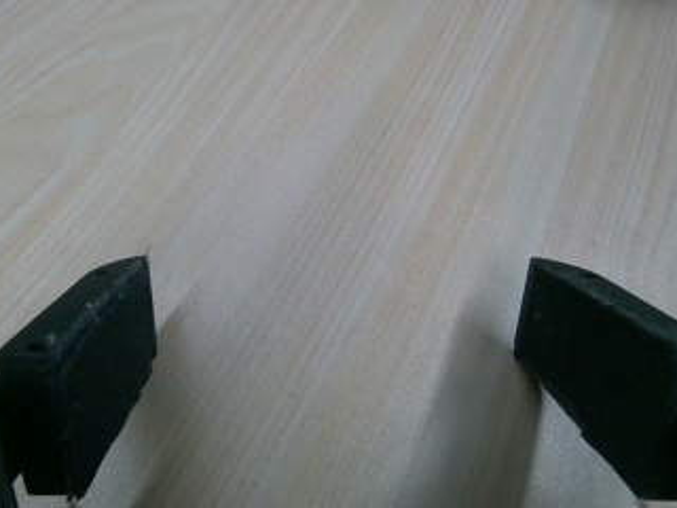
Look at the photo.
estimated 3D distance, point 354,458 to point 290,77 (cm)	11
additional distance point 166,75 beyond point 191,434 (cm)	5
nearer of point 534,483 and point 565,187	point 534,483
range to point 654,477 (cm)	7
